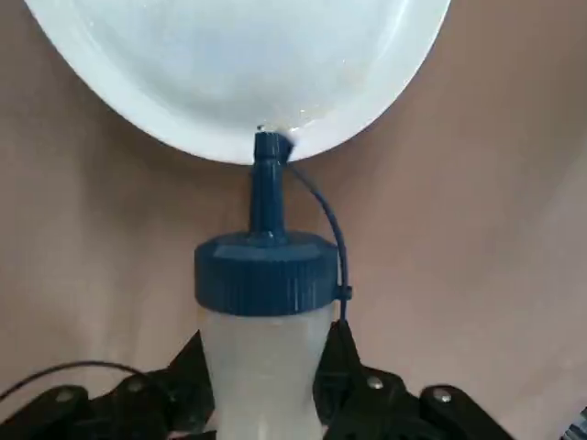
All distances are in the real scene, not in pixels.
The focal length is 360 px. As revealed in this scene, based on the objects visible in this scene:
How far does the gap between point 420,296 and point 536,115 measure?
168 mm

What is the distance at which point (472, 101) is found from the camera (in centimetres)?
23.2

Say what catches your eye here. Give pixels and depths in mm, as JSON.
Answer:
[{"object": "white IKEA plate", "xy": [238, 65], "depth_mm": 173}, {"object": "bottle", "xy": [265, 362], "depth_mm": 110}]

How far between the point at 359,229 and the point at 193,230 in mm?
113

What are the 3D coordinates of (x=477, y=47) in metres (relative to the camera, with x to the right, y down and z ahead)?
(0.110, -0.107, 0.213)

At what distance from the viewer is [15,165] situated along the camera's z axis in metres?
0.162

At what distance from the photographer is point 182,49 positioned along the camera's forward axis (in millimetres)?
162

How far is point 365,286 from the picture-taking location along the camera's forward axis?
0.927 ft

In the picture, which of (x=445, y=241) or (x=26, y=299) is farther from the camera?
(x=445, y=241)

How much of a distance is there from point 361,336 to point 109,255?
0.216 meters

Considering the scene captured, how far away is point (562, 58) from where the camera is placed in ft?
0.788

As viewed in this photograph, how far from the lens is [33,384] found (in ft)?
0.729

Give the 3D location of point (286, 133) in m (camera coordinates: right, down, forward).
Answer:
(-0.005, -0.048, 0.186)

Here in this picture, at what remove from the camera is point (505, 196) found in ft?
0.950

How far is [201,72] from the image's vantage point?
16.9cm

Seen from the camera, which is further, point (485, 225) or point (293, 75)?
point (485, 225)

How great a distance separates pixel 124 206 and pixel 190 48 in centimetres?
8.7
